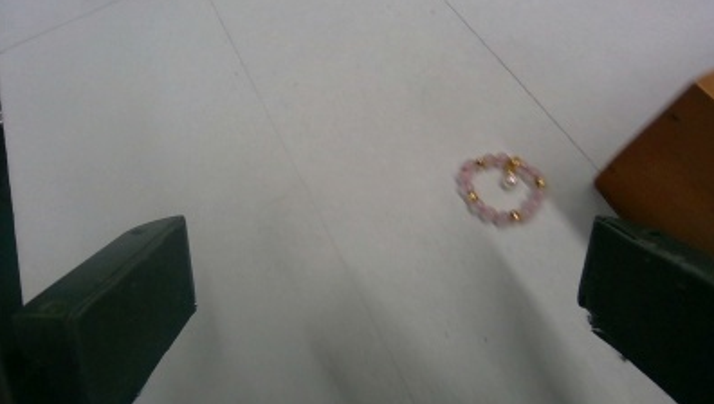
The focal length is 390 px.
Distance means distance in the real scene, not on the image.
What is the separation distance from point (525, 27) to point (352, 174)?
96 millimetres

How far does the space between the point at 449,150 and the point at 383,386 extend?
0.270 ft

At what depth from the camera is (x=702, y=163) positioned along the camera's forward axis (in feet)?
0.31

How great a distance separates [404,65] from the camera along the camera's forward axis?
160 millimetres

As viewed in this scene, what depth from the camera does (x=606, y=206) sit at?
5.08 inches

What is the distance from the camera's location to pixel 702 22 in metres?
0.16

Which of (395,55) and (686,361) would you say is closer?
(686,361)

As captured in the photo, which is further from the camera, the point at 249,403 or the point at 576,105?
the point at 576,105

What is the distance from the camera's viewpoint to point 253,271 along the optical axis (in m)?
0.13

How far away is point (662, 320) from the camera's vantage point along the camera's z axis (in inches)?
2.82

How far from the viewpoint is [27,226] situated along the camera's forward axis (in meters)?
0.15

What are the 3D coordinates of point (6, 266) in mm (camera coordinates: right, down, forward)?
(-132, 24, 143)

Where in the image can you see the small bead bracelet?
(502, 190)

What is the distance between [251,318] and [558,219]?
10.5 centimetres

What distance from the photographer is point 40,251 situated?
0.467ft

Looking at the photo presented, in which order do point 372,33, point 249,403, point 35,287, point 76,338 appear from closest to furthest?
point 76,338 → point 249,403 → point 35,287 → point 372,33

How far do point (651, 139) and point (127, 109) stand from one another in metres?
0.19

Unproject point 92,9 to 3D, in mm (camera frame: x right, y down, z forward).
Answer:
(-133, -96, 193)
